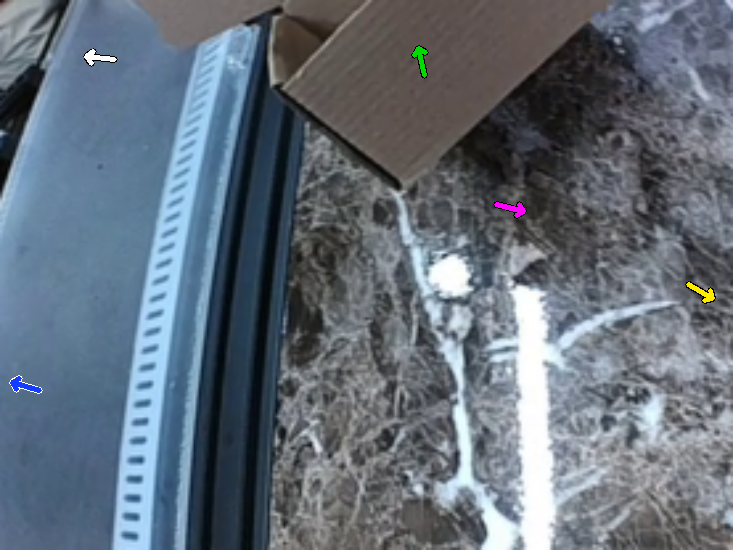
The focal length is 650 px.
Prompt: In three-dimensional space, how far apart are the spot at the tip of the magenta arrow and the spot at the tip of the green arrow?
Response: Best guess: 7.9 cm.

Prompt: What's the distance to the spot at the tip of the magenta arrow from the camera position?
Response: It's 25.1 cm away.

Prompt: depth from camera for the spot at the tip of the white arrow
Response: 66.4 cm or so.

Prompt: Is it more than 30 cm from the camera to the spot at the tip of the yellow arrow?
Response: no

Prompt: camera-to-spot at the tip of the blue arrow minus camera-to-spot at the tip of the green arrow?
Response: Looks like 28.3 cm.

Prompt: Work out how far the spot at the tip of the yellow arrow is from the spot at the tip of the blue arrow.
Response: 51.5 cm or so.

